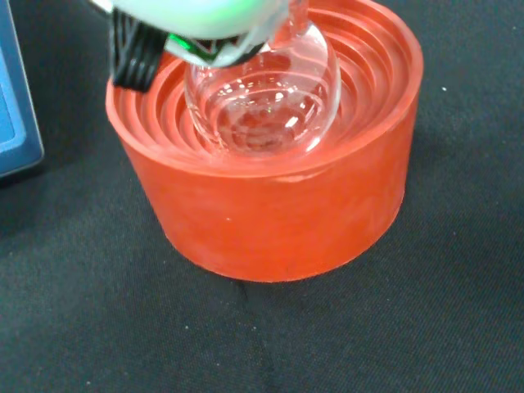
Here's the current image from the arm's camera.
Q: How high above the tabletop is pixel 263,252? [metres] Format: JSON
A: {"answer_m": 0.017}
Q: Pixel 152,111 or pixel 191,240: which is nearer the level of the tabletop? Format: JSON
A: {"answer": "pixel 191,240"}
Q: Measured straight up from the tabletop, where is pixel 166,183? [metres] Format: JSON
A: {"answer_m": 0.041}
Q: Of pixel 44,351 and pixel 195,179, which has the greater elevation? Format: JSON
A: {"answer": "pixel 195,179"}
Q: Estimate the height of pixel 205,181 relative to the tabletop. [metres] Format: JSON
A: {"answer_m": 0.046}
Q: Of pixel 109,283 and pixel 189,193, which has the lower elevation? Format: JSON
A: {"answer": "pixel 109,283"}
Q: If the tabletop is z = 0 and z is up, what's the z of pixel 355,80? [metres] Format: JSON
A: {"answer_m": 0.036}
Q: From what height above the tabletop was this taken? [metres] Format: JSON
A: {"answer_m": 0.136}
